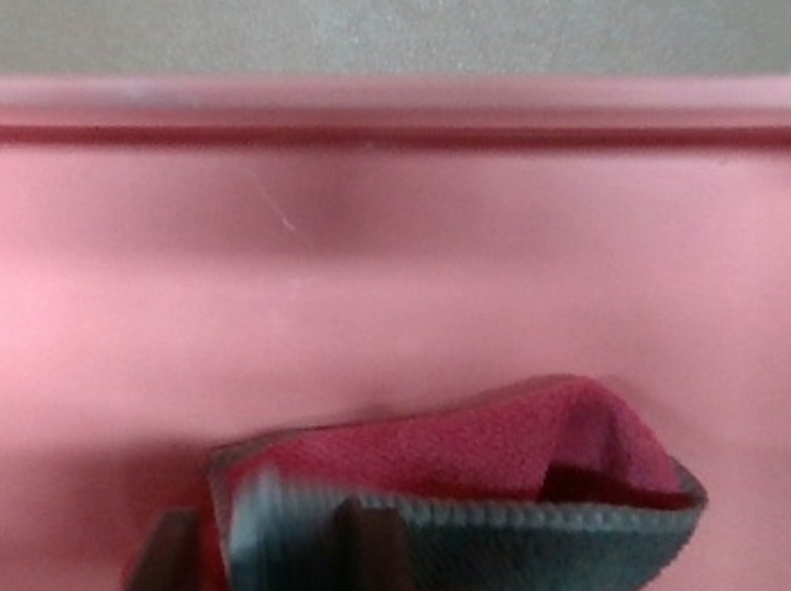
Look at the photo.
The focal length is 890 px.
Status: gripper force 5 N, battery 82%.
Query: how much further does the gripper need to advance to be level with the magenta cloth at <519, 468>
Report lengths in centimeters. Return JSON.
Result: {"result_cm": 2.1}
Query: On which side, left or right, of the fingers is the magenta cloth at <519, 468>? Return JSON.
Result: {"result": "right"}
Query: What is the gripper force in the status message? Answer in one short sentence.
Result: The gripper force is 5 N.
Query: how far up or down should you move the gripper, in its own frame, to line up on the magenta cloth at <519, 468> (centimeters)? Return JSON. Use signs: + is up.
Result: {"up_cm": 0.8}
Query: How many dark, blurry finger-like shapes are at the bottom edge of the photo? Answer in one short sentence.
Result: There are two dark finger-like shapes.
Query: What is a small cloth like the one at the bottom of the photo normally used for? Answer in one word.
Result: Cleaning
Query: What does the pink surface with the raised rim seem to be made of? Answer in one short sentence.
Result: It seems to be made of plastic.
